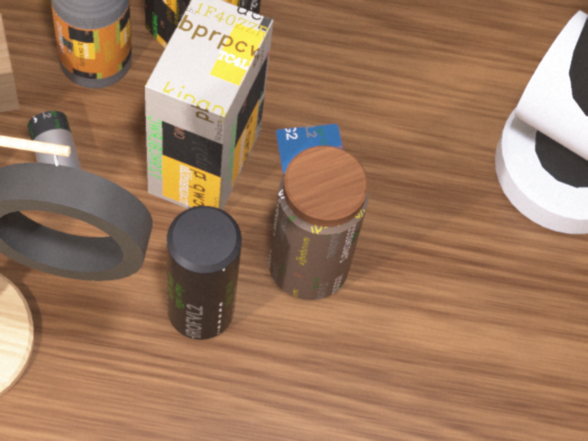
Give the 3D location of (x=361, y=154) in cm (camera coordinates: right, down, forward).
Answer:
(5.7, -5.6, 116.0)

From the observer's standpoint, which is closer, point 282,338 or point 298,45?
point 282,338

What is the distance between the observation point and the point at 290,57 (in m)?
1.199

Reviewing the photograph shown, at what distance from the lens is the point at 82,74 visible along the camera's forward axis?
3.776 ft

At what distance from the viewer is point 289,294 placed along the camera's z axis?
3.574ft

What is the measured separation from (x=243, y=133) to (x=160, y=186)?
8.4 centimetres

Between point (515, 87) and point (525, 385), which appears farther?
point (515, 87)

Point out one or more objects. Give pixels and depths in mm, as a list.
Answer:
- can [202,271]: 957 mm

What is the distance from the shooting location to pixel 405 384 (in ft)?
3.513

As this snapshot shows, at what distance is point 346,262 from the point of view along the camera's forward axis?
41.43 inches

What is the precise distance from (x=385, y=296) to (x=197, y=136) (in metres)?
0.210

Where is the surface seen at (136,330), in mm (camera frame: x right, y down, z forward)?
(-123, 86, 1073)

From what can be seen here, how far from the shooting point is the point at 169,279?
1005mm

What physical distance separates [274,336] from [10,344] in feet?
0.667

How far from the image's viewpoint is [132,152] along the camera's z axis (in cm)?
114.3

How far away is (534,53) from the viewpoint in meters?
1.221

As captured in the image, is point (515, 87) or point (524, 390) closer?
point (524, 390)

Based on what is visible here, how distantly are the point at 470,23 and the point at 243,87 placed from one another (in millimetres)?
309
